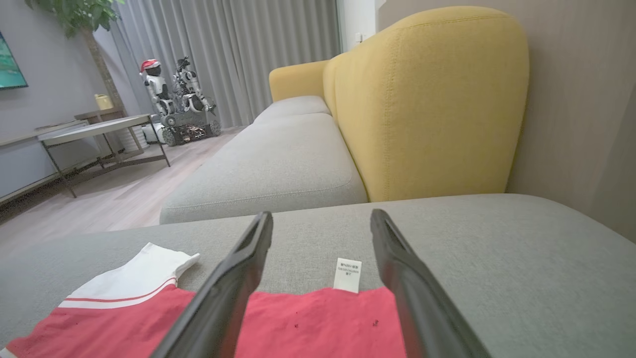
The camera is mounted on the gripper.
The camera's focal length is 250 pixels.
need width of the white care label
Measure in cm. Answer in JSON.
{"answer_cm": 2.5}
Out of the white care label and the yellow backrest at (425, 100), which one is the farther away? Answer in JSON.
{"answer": "yellow backrest"}
